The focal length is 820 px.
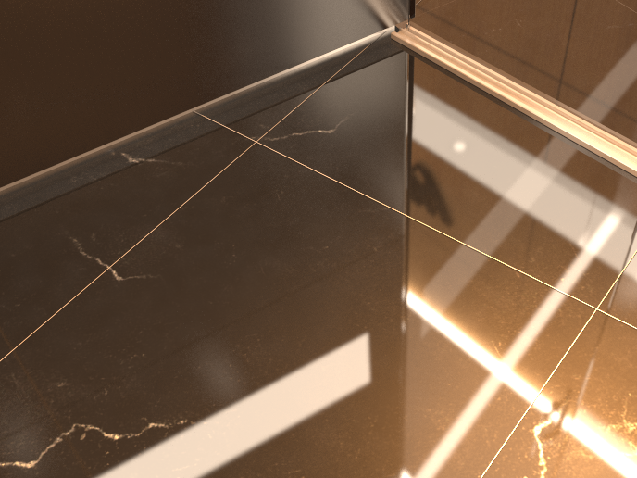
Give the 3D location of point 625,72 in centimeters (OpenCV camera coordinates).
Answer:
(74, -40, 199)

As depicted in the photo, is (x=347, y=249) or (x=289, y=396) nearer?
(x=289, y=396)

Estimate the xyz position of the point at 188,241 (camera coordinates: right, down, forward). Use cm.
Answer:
(-32, 1, 204)

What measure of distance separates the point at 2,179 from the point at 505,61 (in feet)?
4.55

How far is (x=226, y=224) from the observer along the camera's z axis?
2.06 meters

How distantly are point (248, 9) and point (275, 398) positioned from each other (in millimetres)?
1058

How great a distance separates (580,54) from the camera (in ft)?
6.77

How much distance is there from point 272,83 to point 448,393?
3.76 feet

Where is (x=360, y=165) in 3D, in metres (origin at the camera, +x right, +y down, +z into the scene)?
(0.11, -0.19, 2.18)

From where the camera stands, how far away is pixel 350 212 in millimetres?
2063

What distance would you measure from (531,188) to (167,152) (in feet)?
3.21

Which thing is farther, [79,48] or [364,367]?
[79,48]

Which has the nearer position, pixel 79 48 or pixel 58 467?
pixel 58 467

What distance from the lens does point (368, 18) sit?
2.43m

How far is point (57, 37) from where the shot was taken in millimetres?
1953

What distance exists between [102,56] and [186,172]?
0.37 m

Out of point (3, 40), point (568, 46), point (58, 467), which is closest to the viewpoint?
point (58, 467)

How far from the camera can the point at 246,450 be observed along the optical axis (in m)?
1.64

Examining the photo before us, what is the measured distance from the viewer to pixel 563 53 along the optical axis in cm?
210

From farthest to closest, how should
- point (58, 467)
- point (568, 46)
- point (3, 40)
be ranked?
point (568, 46)
point (3, 40)
point (58, 467)

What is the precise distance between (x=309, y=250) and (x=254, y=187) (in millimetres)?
271

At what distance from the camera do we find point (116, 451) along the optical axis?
166 centimetres

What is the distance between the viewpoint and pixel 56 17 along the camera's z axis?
1.92m
